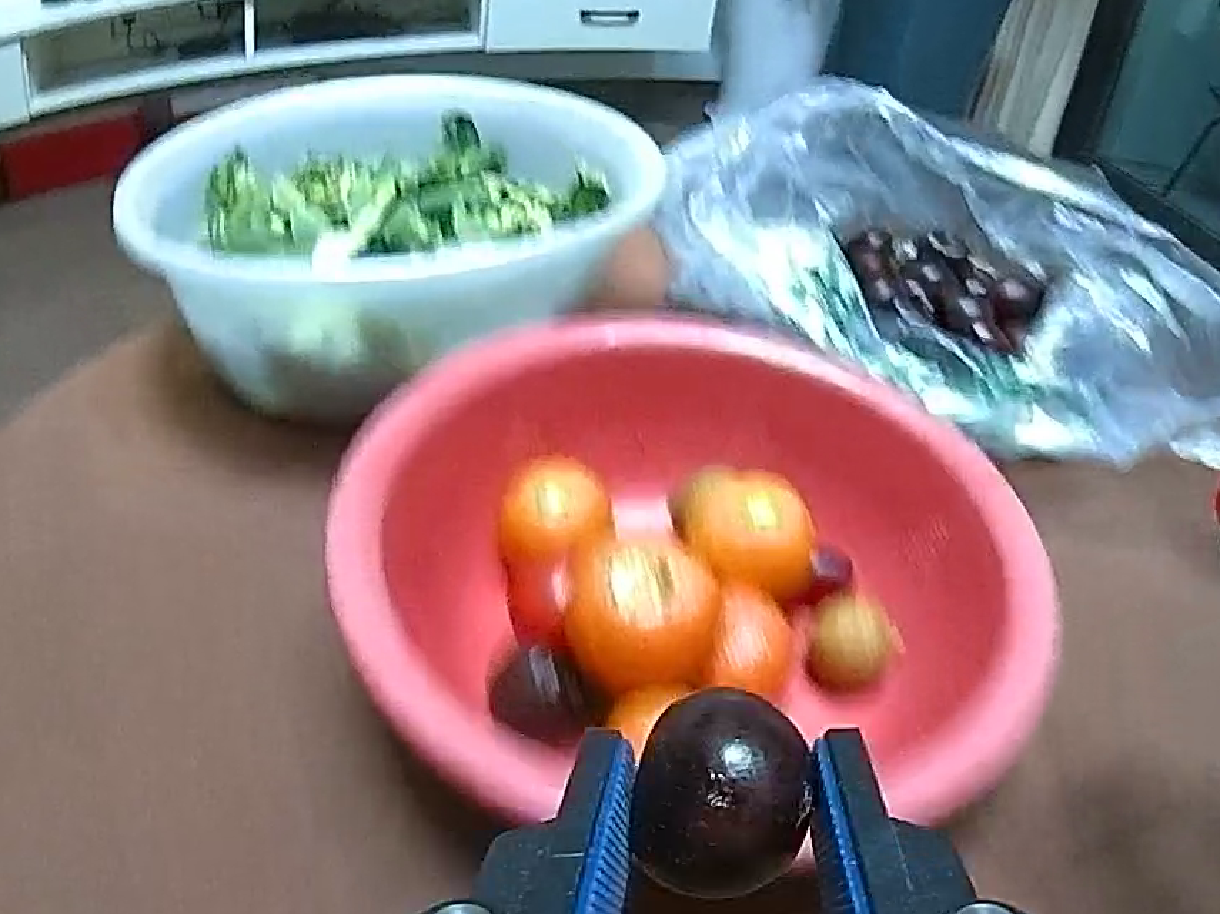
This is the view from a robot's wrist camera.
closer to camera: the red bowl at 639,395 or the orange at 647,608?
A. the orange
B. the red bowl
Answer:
A
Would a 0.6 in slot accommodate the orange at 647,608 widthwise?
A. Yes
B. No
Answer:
B
